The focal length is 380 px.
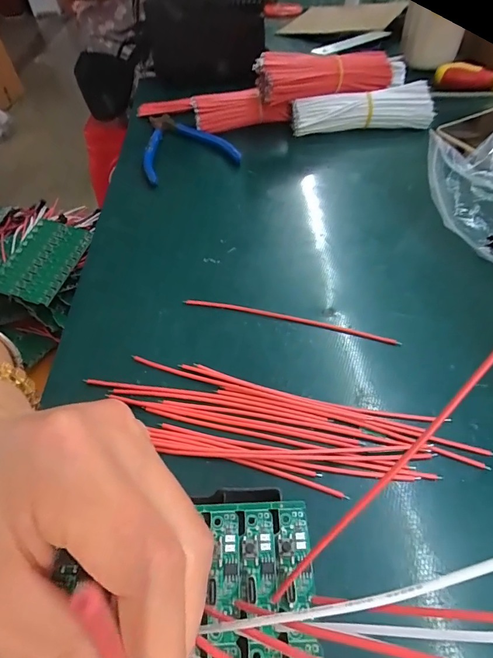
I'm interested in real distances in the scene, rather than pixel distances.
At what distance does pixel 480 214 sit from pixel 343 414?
0.705ft

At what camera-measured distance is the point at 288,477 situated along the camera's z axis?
193mm

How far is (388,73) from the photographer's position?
421mm

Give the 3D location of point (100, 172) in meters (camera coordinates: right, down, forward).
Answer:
(-0.508, -0.544, 1.330)

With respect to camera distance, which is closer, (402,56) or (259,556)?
(259,556)

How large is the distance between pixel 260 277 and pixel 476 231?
0.582 feet

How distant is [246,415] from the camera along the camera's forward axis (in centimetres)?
21.3

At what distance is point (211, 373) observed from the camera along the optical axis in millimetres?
230

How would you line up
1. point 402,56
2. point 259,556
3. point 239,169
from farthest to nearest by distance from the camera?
1. point 402,56
2. point 239,169
3. point 259,556

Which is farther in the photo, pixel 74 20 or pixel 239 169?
pixel 74 20

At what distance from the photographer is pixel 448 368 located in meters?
0.23

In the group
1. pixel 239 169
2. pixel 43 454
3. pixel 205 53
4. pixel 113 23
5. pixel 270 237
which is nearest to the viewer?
pixel 43 454

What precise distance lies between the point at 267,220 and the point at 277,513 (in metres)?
0.25

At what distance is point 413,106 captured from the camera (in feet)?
1.32

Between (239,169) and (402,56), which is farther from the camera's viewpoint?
(402,56)

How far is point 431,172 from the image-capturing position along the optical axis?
0.30 metres

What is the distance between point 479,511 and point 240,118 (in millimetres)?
423

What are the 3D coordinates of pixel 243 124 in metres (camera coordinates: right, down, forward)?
(-0.004, -0.235, 0.440)

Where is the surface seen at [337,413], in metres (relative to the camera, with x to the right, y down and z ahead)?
(0.050, 0.046, 0.211)

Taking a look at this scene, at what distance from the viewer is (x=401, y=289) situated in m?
0.28

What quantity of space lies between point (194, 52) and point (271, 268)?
1.473 feet

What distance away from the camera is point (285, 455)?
19.9 centimetres

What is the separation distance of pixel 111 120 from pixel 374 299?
1213mm
